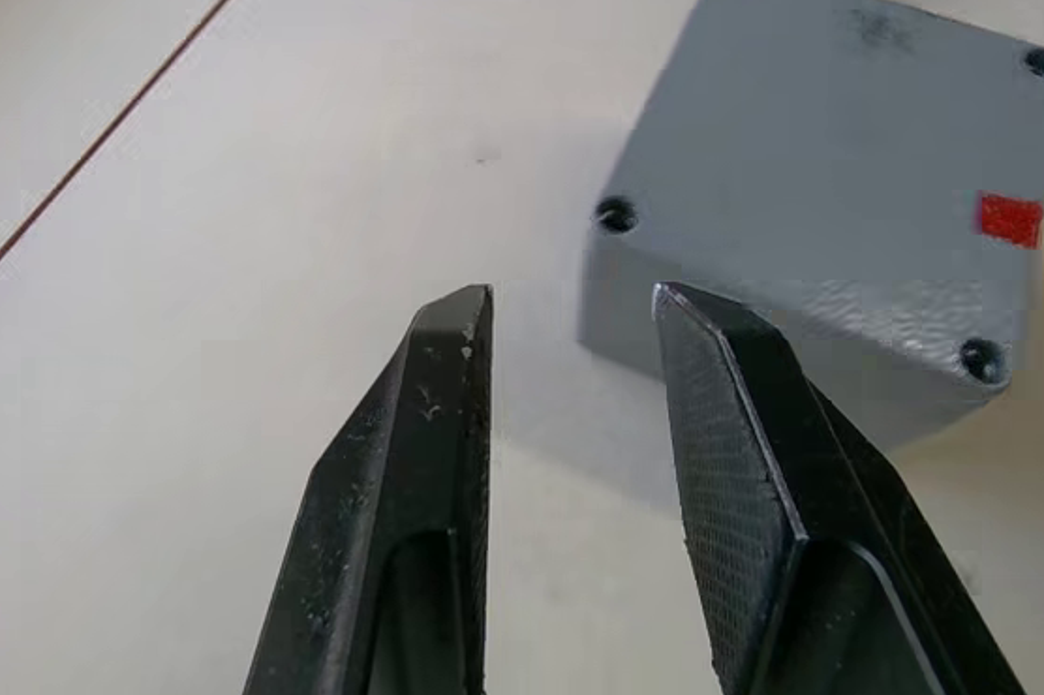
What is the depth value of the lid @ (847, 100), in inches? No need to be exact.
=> 6 in.
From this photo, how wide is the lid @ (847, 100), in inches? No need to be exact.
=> 3 in.
